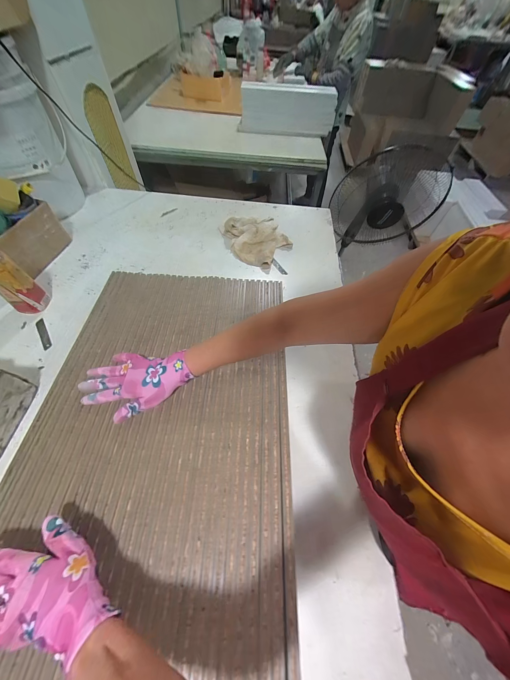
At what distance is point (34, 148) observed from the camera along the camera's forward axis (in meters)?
0.681

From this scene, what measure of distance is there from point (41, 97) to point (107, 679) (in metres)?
1.142

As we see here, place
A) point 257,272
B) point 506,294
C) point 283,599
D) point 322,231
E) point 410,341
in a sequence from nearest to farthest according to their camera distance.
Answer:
point 506,294 → point 410,341 → point 283,599 → point 257,272 → point 322,231

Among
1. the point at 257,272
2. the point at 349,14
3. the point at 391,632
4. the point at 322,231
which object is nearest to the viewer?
the point at 391,632

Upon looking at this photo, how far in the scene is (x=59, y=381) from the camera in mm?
452

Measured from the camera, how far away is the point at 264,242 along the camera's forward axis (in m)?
0.786

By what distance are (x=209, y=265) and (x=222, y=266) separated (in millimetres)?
43

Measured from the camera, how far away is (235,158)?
4.454 feet

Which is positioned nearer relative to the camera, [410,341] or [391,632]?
[410,341]

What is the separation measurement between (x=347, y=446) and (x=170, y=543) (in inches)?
13.48

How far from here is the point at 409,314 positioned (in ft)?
0.772

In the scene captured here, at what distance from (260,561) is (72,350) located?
1.619 feet

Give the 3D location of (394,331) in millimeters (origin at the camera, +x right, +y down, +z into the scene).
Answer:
(149, -9, 259)

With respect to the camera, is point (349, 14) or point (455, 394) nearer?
point (455, 394)

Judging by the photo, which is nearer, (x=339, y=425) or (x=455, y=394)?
(x=455, y=394)

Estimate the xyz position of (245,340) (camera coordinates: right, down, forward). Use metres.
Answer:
(-0.016, 0.001, 0.409)

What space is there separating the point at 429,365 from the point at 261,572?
1.137ft

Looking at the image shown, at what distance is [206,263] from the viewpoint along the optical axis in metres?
0.760

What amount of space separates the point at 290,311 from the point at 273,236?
1.679ft

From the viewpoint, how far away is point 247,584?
12.58 inches

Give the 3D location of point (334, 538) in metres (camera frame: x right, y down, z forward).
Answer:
(0.133, 0.332, 0.405)

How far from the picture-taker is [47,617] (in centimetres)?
24.5

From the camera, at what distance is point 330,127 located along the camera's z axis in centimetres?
149.6
